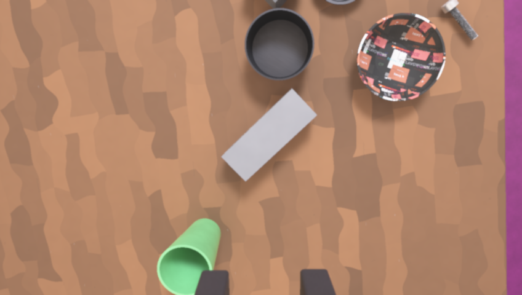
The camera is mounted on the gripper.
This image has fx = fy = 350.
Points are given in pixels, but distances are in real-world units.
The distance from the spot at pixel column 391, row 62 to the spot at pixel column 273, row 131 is 18.9 centimetres.
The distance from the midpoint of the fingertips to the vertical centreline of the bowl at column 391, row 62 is 18.6 centimetres.
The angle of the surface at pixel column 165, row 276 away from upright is 5°.
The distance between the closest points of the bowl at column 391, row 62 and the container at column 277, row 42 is 5.7 centimetres.
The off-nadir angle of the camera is 11°.
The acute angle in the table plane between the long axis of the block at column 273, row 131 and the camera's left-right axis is 44°.
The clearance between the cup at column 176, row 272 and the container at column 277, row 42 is 22.6 centimetres.
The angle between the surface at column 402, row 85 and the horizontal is 40°.
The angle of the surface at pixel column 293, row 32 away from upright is 90°.
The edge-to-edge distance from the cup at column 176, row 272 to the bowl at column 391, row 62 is 29.1 centimetres.
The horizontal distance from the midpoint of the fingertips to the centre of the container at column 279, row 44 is 12.4 centimetres.
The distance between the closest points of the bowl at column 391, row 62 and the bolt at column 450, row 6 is 3.7 centimetres.
